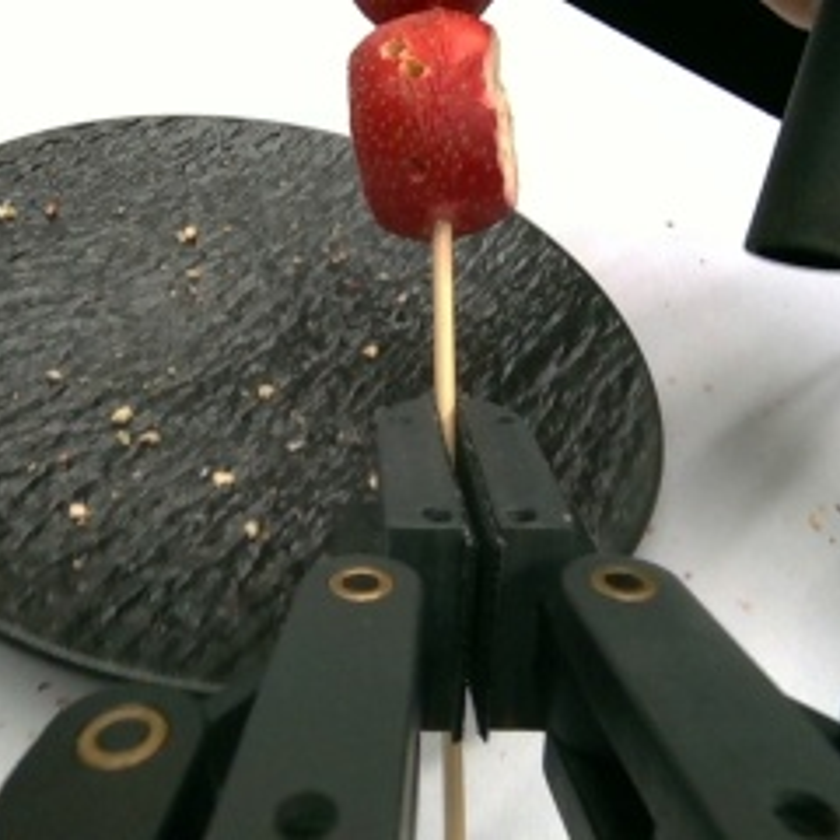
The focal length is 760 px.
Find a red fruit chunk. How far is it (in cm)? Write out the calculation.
Location: (428, 103)
Opposite edges: (356, 136), (508, 113)
Apparent size = sqrt((508 - 356)^2 + (136 - 113)^2) = 154 px
Actual size ≈ 2.0 cm
Distance from the camera = focal length * actual size / apparent size = 760 * 2.0 / 154 = 9.9 cm
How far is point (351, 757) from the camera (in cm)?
5.2
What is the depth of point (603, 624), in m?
0.066
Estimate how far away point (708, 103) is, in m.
0.444
